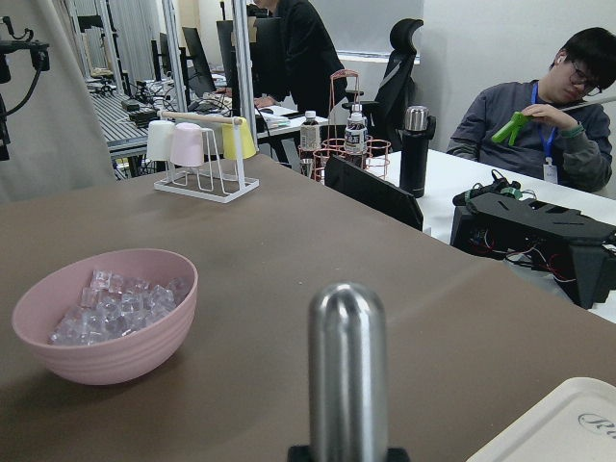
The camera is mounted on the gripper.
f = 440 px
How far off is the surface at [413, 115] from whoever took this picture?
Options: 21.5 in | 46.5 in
46.5 in
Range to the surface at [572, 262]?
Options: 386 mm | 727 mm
727 mm
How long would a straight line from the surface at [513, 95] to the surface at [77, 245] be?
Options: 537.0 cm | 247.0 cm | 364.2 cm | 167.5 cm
167.5 cm
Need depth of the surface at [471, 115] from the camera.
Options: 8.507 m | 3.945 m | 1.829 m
1.829 m
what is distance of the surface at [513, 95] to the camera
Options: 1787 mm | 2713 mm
1787 mm
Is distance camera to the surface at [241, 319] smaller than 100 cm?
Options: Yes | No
Yes
